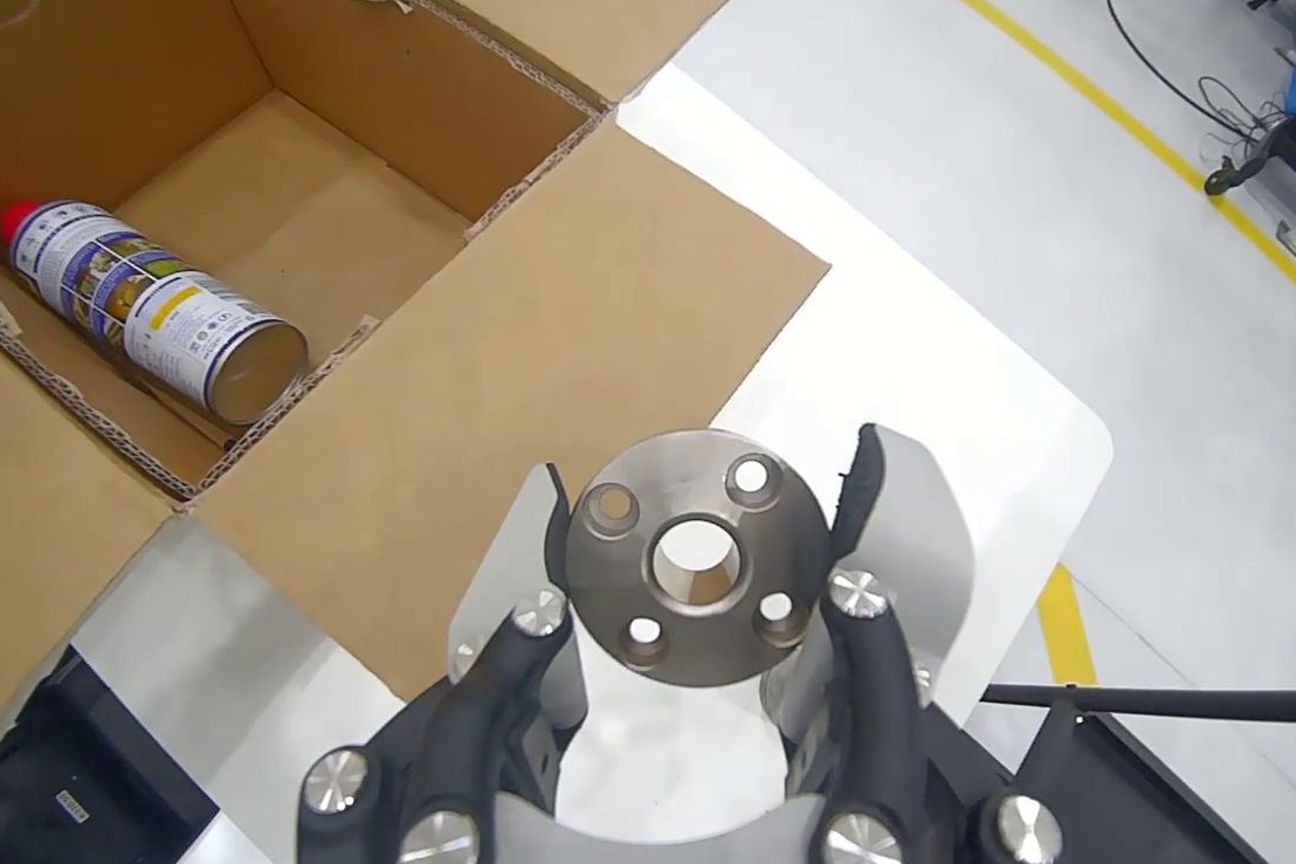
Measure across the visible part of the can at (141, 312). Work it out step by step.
Real size: about 6.2 cm
Endpoints: (116, 354), (176, 256)
Apparent size = sqrt((176 - 116)^2 + (354 - 256)^2) = 115 px
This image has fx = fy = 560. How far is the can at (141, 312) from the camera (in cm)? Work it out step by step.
Depth = focal length * real size / apparent size = 560 * 6.2 / 115 = 30.2 cm
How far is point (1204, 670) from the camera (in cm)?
110.3
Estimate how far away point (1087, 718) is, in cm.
58.9
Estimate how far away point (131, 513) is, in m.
0.174
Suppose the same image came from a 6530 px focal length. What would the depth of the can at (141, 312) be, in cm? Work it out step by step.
Depth = focal length * real size / apparent size = 6530 * 6.2 / 115 = 352.1 cm
